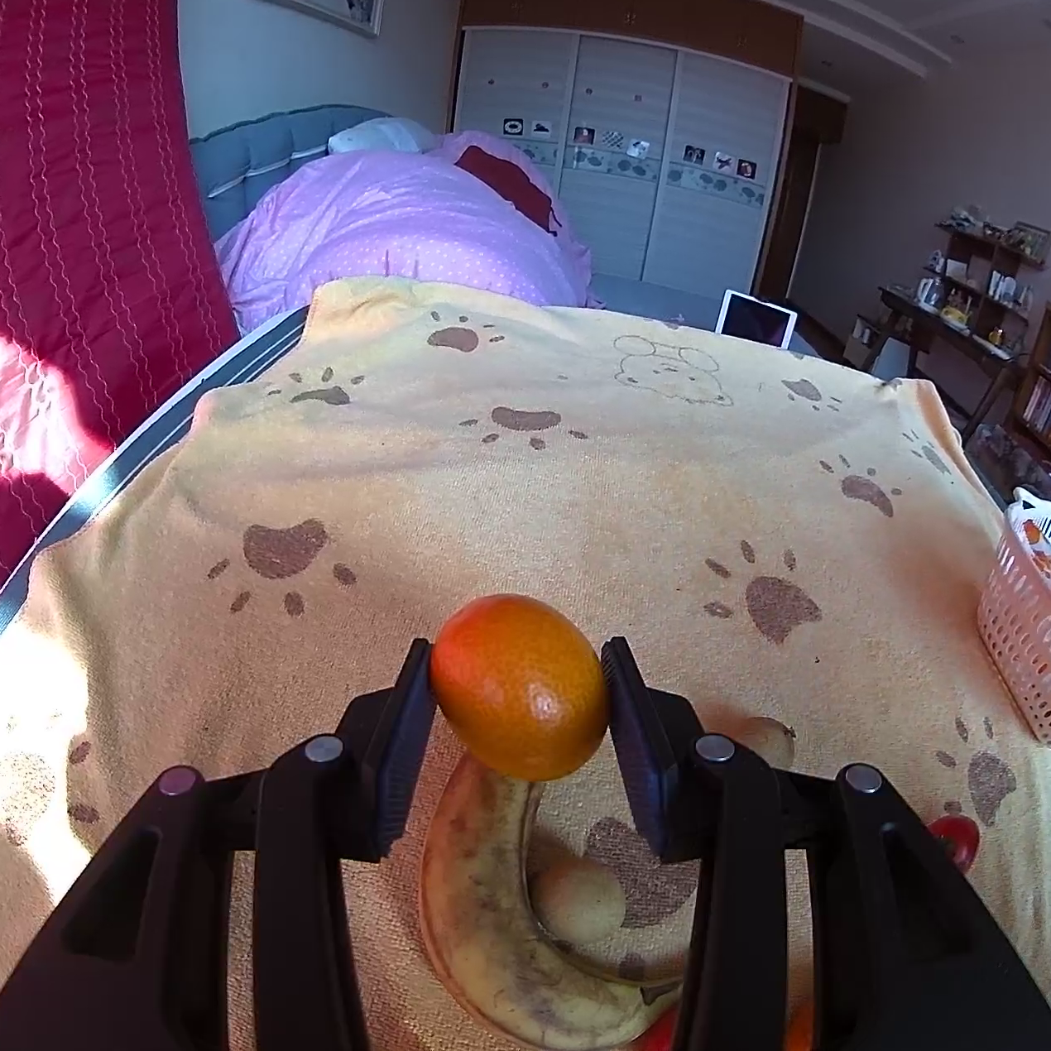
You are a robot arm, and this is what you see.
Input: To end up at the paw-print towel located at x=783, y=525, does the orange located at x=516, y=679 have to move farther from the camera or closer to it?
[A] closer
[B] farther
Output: [B]
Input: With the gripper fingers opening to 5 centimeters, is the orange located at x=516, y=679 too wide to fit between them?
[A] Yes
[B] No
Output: [B]
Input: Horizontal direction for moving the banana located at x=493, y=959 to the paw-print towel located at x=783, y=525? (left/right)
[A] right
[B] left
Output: [A]
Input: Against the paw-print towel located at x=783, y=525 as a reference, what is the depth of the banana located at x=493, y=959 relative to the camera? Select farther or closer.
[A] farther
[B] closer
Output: [B]
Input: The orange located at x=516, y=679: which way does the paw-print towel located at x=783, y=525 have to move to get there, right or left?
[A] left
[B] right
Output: [A]
